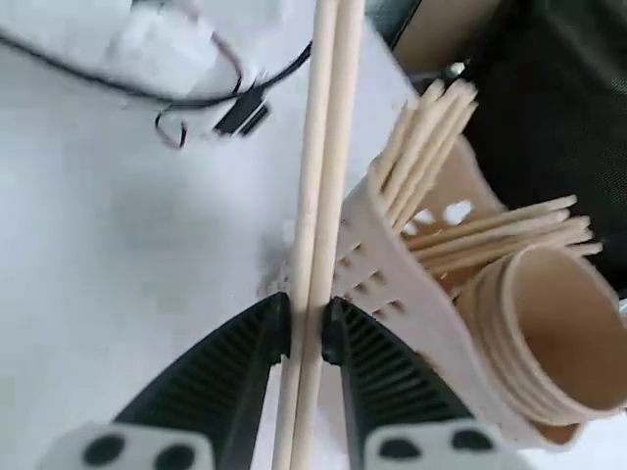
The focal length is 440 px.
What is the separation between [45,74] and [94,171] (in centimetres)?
9.4

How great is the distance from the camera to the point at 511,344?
0.20 metres

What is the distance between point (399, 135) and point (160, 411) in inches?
6.54

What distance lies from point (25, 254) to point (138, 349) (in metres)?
0.09

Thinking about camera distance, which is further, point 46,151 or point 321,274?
point 46,151

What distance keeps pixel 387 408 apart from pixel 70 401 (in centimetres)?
24.6

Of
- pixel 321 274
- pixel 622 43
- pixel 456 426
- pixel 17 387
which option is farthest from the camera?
pixel 622 43

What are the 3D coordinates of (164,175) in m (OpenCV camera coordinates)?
(-0.115, -0.042, 0.357)

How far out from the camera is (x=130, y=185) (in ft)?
1.12

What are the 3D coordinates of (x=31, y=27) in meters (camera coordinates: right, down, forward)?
(-0.223, -0.162, 0.358)

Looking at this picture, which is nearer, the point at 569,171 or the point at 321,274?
the point at 321,274

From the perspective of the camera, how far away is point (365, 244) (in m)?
0.22

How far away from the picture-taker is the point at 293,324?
0.14 meters

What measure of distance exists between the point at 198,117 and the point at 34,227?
0.16m

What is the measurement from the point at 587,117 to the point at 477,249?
0.33m

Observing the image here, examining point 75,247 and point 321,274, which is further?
point 75,247

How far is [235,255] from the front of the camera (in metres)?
0.35

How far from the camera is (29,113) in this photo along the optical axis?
331 millimetres

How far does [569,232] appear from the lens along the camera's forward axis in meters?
0.24

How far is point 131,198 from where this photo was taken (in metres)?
0.34

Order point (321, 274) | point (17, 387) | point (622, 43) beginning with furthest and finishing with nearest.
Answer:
point (622, 43) → point (17, 387) → point (321, 274)

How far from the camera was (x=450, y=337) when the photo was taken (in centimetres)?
20.7

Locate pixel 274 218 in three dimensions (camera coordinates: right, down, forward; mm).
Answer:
(-29, -9, 388)
